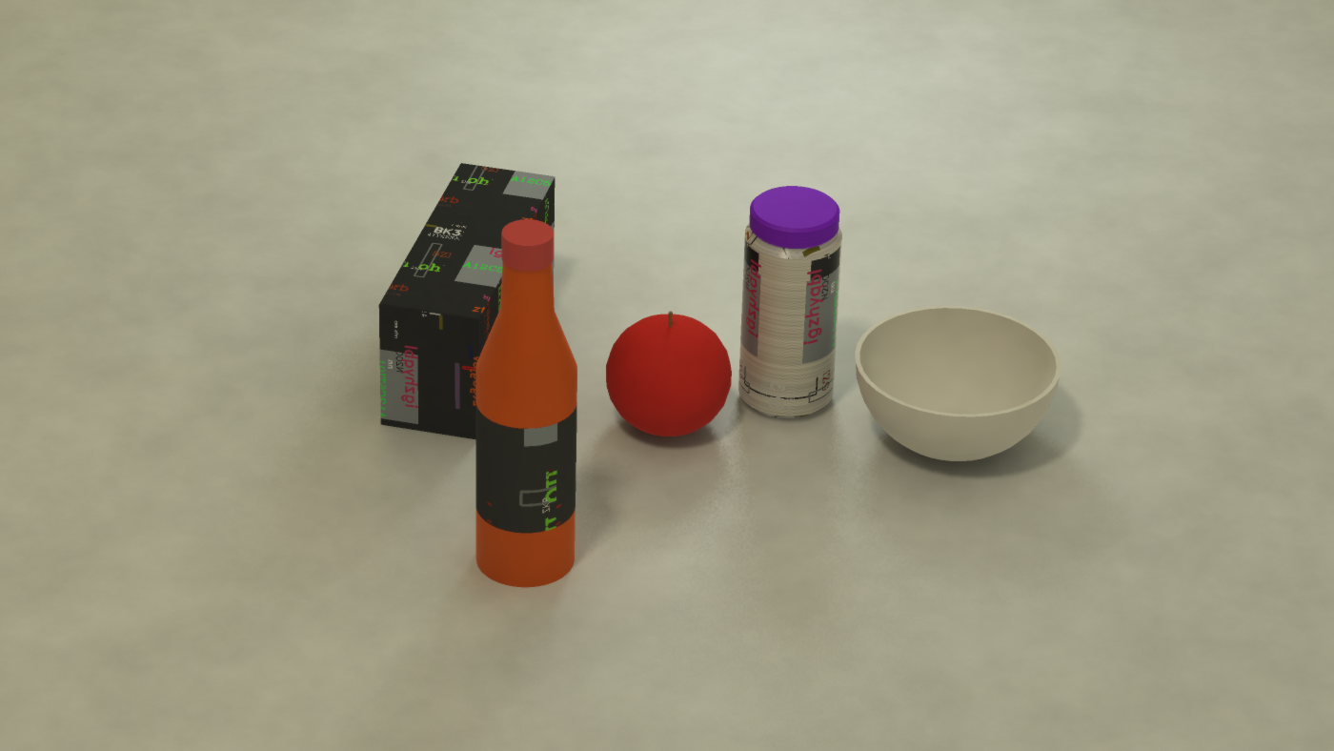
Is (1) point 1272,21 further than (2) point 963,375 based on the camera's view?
Yes

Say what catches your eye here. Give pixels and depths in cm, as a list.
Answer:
- jar (790, 302): 249.6 cm
- box (452, 298): 248.9 cm

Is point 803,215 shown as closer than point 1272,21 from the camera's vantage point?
Yes

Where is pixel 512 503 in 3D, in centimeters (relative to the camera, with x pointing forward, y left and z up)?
(235.6, 9.2, -7.6)

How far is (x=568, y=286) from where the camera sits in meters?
2.68

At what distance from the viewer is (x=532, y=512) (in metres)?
2.36

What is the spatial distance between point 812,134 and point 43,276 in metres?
0.57

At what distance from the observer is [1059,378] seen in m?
2.50

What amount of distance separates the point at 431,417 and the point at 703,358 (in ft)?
0.59

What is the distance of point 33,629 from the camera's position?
2340mm

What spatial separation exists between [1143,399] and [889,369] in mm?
170

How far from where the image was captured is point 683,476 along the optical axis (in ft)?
8.18

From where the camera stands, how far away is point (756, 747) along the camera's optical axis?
226.3 cm

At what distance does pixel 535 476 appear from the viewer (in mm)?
2345

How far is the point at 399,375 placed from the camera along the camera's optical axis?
8.225ft

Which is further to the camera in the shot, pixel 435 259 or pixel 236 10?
pixel 236 10

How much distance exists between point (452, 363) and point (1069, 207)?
20.59 inches

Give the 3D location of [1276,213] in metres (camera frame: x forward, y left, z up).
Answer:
(2.787, -0.429, 0.114)
